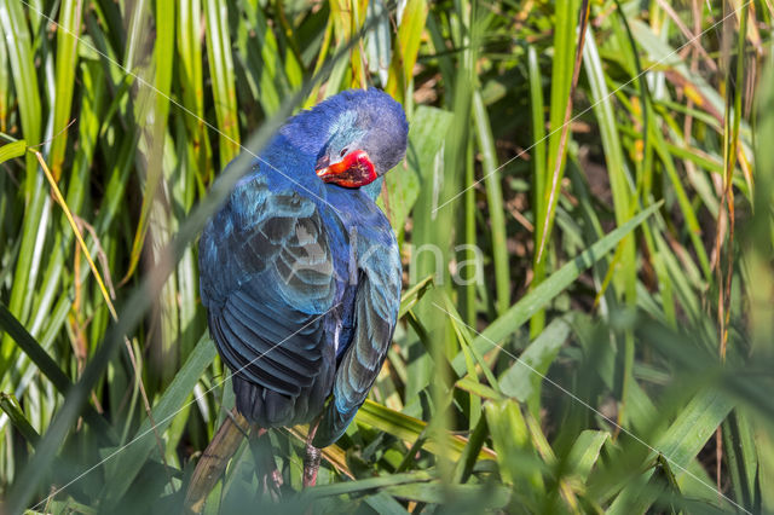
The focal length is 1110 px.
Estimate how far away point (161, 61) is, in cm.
100.0
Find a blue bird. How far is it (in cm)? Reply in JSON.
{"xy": [308, 266], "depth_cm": 83.5}
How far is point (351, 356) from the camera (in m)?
0.849
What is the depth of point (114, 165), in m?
1.111
